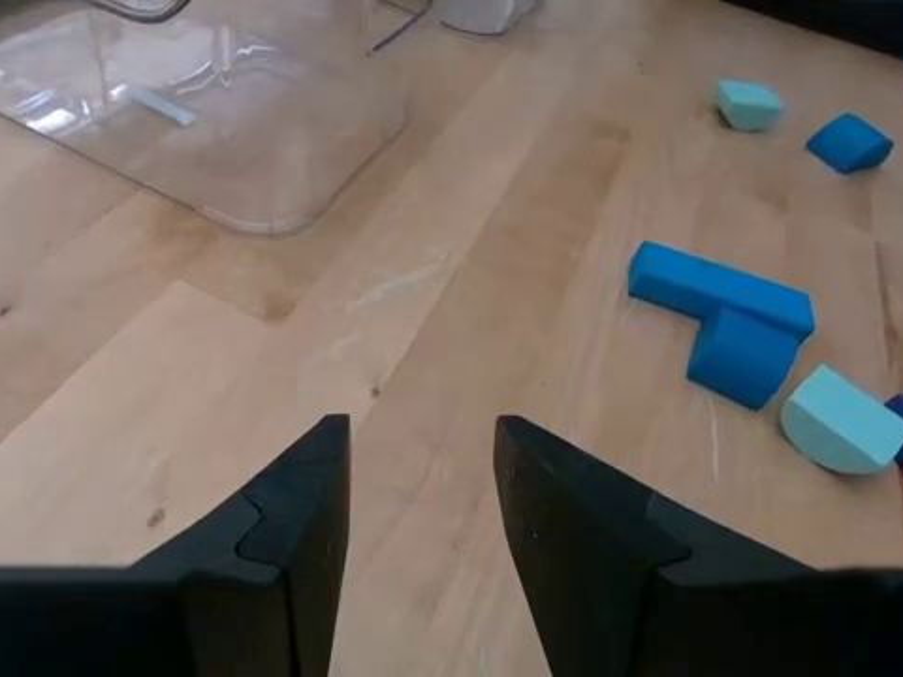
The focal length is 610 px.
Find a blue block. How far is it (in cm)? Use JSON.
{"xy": [849, 143], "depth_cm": 36.3}
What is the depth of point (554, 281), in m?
0.271
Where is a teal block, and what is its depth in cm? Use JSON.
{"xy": [839, 425], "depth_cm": 21.7}
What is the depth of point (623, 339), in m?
0.254
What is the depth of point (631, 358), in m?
0.248
